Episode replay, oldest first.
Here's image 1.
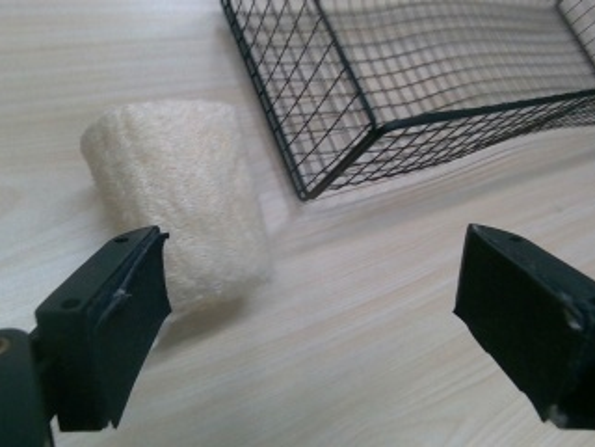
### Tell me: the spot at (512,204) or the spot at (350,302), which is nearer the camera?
The spot at (350,302).

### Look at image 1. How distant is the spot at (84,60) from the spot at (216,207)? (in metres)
0.135 m.

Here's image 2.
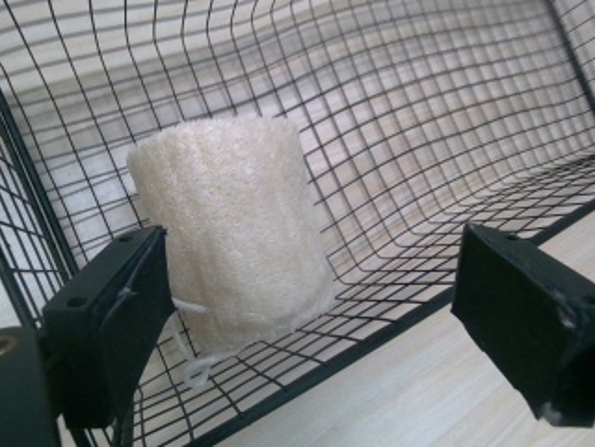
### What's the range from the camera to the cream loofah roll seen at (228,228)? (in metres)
0.130 m.

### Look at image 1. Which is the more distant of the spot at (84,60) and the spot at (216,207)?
The spot at (84,60).

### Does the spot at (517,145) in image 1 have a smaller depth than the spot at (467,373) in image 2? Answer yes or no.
No.

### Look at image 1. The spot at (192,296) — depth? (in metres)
0.139 m.

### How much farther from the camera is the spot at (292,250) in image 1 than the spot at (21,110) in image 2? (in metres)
0.057 m.

